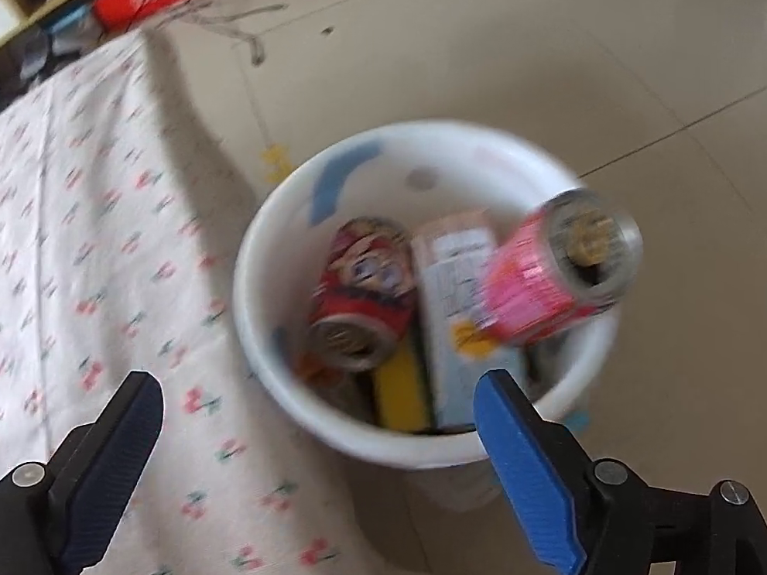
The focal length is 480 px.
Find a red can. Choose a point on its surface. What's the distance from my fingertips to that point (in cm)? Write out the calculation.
Where the fingertips would meet: pixel (323, 383), depth ≈ 12.9 cm
Red can: pixel (364, 292), depth ≈ 24.9 cm
Ahead = object depth − fingertip depth = 24.9 − 12.9 = 12.0 cm
Right of the fingertips ≈ 2.2 cm
Down from the fingertips ≈ -1.5 cm
Straight-line distance = √(ahead² + right² + down²) = √(12.0² + 2.2² + (-1.5)²) = 12.3 cm
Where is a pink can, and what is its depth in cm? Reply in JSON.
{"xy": [557, 268], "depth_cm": 16.4}
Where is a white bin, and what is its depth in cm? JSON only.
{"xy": [418, 296], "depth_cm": 26.4}
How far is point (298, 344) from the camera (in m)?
0.26
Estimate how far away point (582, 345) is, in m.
0.19
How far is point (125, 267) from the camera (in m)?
0.26
